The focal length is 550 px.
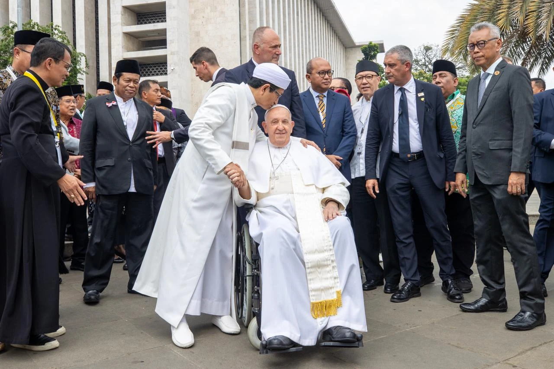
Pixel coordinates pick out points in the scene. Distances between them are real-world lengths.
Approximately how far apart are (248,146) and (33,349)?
84.2 inches

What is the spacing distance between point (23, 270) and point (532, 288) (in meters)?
3.80

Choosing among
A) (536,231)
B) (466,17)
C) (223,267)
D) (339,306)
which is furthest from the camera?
(466,17)

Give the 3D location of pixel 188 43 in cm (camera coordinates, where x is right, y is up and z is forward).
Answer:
(-768, 1215, 4738)

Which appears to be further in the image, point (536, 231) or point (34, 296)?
point (536, 231)

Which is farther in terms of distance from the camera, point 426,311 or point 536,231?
point 536,231

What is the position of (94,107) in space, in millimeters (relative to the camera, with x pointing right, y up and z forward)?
(-1850, 781, 5562)

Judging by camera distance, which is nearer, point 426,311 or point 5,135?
point 5,135

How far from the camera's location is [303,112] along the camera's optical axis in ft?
18.7

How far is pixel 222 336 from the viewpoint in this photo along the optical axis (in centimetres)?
421

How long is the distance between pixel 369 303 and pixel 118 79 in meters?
3.37

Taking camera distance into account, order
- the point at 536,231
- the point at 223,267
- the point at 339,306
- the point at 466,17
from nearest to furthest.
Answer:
the point at 339,306
the point at 223,267
the point at 536,231
the point at 466,17

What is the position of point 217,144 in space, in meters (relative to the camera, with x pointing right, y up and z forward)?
(-0.44, 0.30, 4.07)

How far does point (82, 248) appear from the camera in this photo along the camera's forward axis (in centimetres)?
732

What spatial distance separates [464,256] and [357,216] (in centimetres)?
118

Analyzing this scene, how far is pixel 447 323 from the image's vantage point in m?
4.41

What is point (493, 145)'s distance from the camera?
4484 mm

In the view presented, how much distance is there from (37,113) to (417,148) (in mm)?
3417

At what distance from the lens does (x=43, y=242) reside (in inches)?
153

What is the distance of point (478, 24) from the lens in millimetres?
4656

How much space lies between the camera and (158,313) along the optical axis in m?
4.15

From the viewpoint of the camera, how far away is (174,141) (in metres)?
7.92

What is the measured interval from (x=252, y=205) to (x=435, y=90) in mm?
2366
